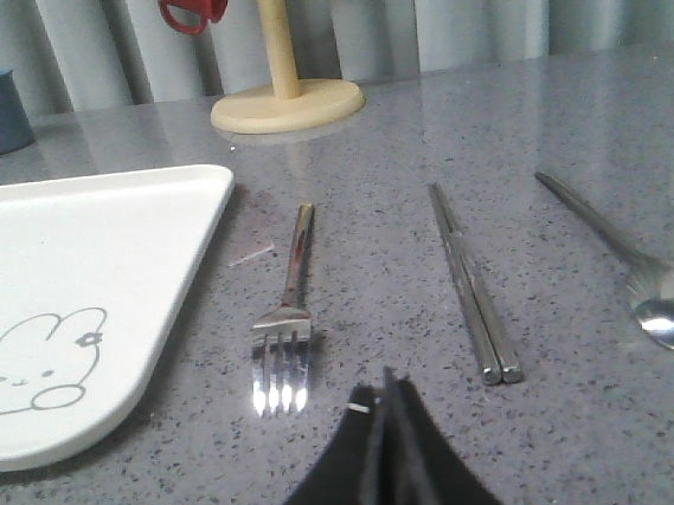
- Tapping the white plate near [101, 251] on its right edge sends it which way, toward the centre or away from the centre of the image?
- Away from the centre.
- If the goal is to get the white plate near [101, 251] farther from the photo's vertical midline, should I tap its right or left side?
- Right.
